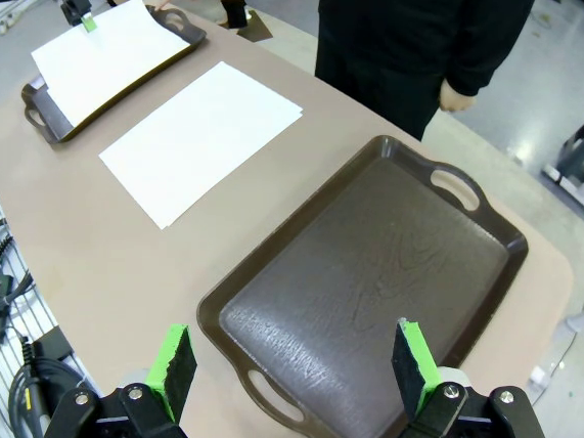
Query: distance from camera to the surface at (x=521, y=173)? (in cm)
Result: 143.1 cm
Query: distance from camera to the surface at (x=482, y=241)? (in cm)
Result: 44.3 cm
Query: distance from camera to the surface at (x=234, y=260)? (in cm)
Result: 44.0 cm
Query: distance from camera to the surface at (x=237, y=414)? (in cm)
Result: 36.5 cm
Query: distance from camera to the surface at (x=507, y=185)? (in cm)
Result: 142.0 cm
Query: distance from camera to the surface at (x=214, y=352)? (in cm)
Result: 39.6 cm
